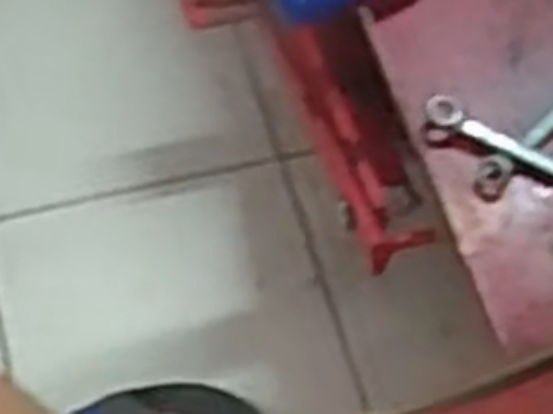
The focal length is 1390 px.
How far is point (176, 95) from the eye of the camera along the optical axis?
0.957 metres

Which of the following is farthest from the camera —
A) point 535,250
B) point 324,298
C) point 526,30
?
point 324,298

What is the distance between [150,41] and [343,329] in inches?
9.99

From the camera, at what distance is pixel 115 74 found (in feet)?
3.193

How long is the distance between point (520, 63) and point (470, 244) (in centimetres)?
12.8

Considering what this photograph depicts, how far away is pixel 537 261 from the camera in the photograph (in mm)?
699

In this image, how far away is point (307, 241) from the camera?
2.948ft

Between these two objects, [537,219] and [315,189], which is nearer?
[537,219]

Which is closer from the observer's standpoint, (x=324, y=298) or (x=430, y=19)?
(x=430, y=19)

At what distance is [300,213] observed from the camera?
91.6 cm

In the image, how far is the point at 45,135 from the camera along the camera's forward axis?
0.962 m

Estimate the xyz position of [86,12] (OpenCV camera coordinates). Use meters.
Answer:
(-0.132, -0.136, 1.000)

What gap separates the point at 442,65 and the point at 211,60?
0.250 meters

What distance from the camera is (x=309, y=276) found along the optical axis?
88.9cm

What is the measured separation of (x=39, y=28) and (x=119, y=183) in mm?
134

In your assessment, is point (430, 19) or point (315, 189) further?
point (315, 189)

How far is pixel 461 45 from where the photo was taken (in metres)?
0.757

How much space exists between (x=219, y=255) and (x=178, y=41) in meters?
0.160

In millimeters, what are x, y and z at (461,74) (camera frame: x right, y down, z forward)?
(99, -71, 740)

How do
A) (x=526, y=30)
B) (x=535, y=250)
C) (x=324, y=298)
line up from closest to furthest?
(x=535, y=250), (x=526, y=30), (x=324, y=298)

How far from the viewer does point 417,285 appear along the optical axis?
0.865m

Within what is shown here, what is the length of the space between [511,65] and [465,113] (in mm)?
50

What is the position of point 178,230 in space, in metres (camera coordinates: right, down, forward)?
(-0.063, 0.015, 0.923)
